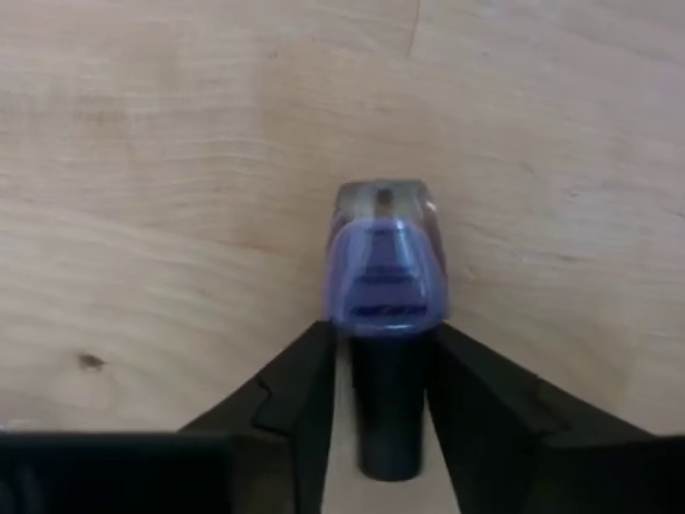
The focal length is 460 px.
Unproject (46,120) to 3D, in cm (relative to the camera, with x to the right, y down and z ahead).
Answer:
(-6.2, -2.8, 9.4)

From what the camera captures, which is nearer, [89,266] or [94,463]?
[94,463]

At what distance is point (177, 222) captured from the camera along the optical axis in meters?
0.096

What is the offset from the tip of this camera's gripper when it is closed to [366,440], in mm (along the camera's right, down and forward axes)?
(-3, 18, -15)

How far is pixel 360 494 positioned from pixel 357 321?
46mm

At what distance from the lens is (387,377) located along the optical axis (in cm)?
8.7

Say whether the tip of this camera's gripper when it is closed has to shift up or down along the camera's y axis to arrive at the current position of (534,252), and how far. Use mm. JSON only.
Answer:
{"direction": "up", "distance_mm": 20}

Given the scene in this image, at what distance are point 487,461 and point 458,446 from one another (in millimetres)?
12

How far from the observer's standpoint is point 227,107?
9.2 centimetres

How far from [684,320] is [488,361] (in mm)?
47

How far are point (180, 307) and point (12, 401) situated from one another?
0.047 meters

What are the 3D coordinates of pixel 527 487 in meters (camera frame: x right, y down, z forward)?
(0.024, 0.030, 0.061)

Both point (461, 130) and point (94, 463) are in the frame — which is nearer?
point (94, 463)

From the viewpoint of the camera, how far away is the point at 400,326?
0.083 meters

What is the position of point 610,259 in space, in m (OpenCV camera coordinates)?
(0.054, 0.000, 0.094)

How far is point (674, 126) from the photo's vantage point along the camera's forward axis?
0.090 m

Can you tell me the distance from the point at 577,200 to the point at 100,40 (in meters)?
0.101

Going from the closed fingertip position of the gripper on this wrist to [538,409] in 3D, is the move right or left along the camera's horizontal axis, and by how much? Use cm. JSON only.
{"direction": "right", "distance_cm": 1.9}

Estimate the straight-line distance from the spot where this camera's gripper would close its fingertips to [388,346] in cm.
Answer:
2.4

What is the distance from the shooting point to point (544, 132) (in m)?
0.091

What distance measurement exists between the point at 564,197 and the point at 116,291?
0.314 ft

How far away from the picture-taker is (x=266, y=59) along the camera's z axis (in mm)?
91

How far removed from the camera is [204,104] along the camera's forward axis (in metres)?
0.092

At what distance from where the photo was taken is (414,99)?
3.58 inches
